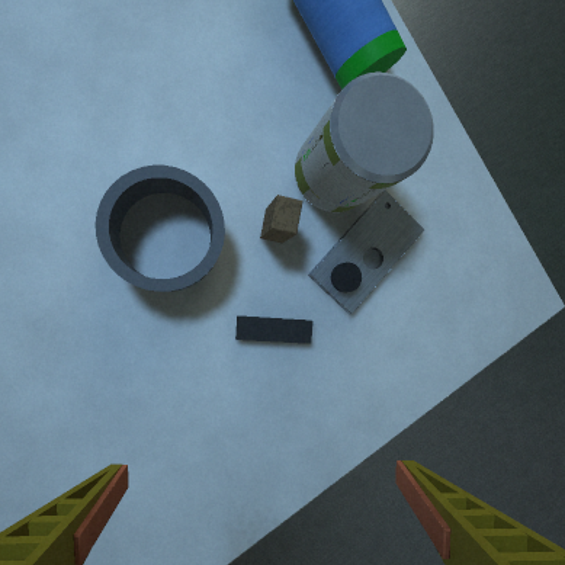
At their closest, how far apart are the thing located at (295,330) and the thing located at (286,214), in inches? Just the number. 2.7
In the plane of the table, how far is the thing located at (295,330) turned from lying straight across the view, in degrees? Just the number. 4
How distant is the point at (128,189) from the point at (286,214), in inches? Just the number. 4.7
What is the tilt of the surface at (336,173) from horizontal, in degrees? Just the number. 90
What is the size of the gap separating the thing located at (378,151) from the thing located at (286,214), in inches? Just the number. 0.8
